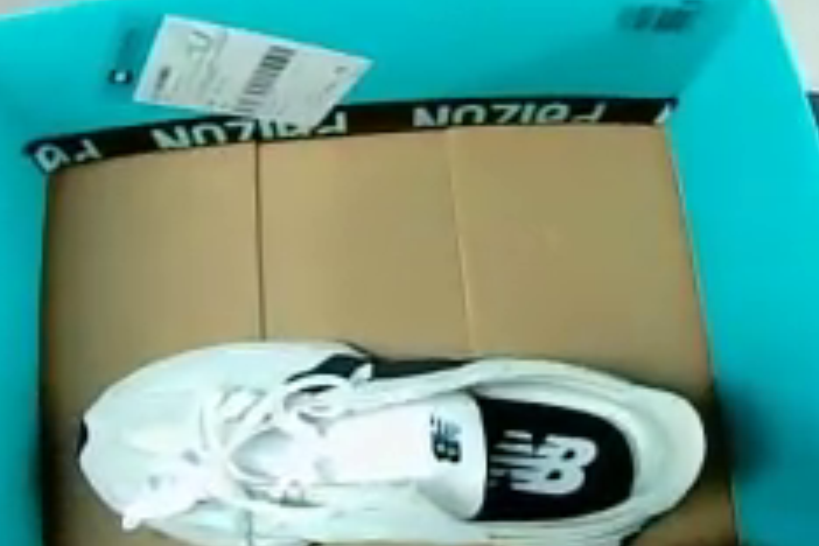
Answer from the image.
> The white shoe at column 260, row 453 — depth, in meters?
0.300
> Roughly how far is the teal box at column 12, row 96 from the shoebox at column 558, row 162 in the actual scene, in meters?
0.317
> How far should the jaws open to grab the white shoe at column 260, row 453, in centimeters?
7.6
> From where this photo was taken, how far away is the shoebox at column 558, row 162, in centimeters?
43.3
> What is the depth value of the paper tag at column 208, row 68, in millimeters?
335
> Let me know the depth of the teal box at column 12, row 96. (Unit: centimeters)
32.0
